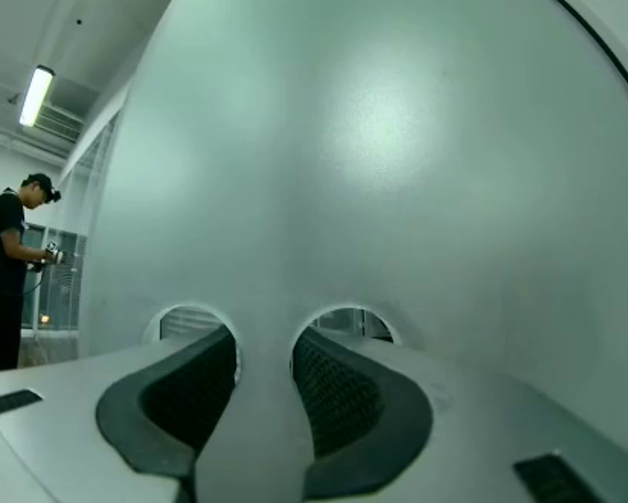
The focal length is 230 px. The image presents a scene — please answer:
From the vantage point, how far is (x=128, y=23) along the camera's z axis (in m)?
1.176

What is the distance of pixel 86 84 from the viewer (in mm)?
1650

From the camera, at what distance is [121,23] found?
113.3cm

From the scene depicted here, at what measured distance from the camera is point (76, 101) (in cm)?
182.3

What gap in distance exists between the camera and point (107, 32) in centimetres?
115.6

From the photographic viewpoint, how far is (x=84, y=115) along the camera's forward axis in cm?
209.3
